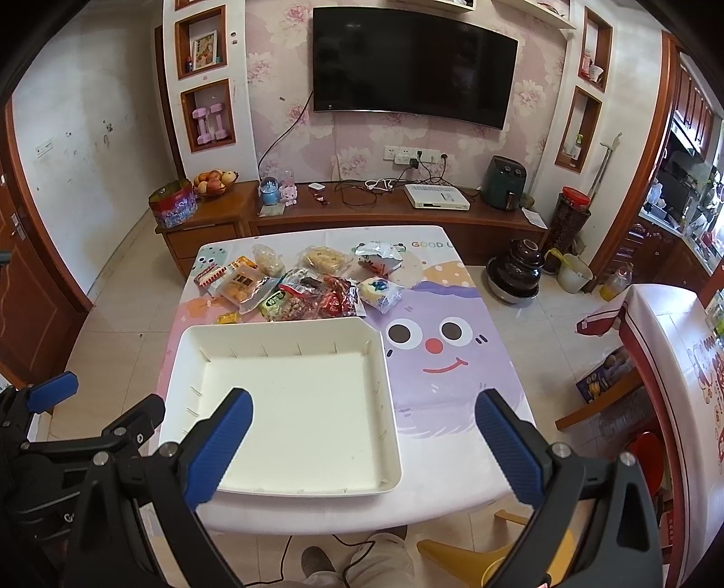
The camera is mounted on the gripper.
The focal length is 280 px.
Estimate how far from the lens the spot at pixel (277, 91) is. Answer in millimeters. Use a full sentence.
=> Seen from the camera, the spot at pixel (277, 91) lies at a depth of 1051 mm.
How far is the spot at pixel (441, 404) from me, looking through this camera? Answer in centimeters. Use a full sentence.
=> In this image, the depth of the spot at pixel (441, 404) is roughly 40.5 cm.
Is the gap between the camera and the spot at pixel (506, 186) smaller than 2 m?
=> Yes.
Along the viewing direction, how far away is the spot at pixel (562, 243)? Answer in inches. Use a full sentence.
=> The spot at pixel (562, 243) has a depth from the camera of 57.7 in.
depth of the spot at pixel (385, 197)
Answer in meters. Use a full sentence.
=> The spot at pixel (385, 197) lies at roughly 1.419 m from the camera.
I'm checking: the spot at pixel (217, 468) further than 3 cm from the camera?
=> Yes.
